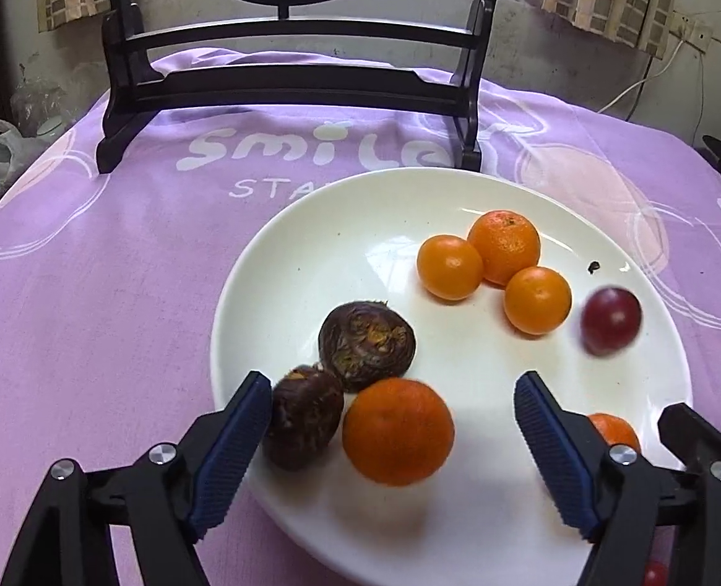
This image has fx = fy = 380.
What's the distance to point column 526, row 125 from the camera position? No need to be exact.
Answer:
It's 357 millimetres away.
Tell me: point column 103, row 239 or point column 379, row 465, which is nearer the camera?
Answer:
The nearer one is point column 379, row 465.
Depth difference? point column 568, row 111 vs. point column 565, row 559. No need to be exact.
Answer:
I'd say 270 millimetres.
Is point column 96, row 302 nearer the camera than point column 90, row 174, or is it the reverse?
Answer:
Point column 96, row 302 is nearer.
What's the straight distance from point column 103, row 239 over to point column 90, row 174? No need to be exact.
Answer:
Around 123 millimetres.
